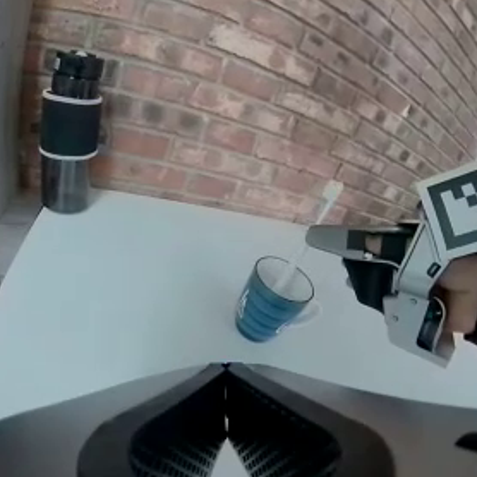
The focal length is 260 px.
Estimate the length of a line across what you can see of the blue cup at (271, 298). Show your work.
Real span: about 7.9 cm
Edge pixels: (255, 264), (284, 327)
Span in the image = sqrt((284 - 255)^2 + (327 - 264)^2) = 69 px
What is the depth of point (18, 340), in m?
0.219
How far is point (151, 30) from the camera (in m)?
0.353
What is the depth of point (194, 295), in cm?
36.5
